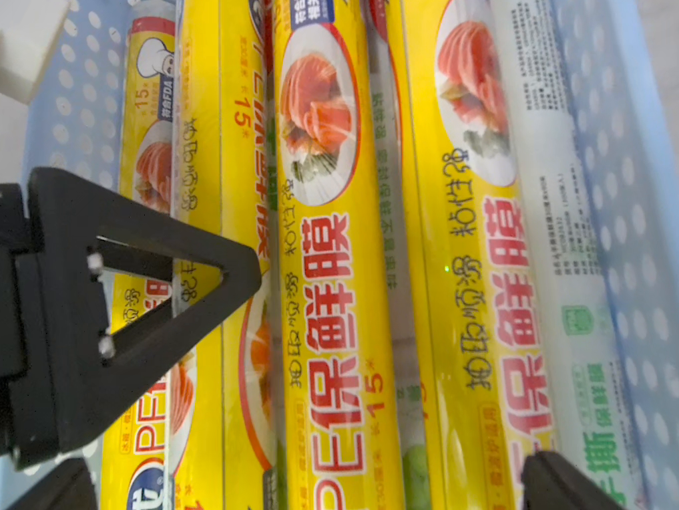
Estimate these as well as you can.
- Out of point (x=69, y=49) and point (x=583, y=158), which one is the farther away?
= point (x=69, y=49)
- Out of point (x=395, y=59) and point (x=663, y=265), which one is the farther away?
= point (x=395, y=59)
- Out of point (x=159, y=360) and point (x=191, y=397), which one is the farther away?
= point (x=191, y=397)
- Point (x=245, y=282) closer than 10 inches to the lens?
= yes
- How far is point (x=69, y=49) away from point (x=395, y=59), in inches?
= 7.2
